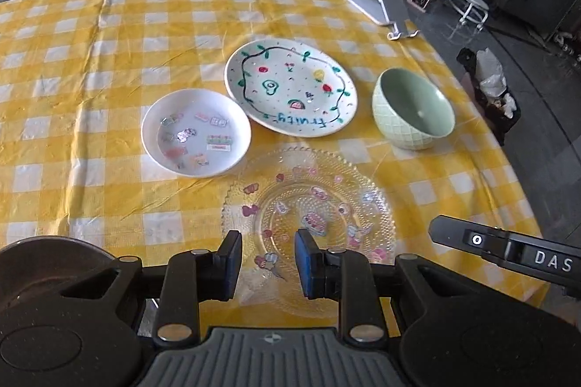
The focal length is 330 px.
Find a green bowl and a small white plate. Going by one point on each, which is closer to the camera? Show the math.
Green bowl: pixel (412, 113), depth ≈ 36.5 cm
Small white plate: pixel (195, 133), depth ≈ 29.7 cm
Depths: 29.7 < 36.5
Answer: small white plate
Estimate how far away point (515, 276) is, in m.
0.289
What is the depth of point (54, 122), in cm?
27.1
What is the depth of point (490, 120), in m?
0.804
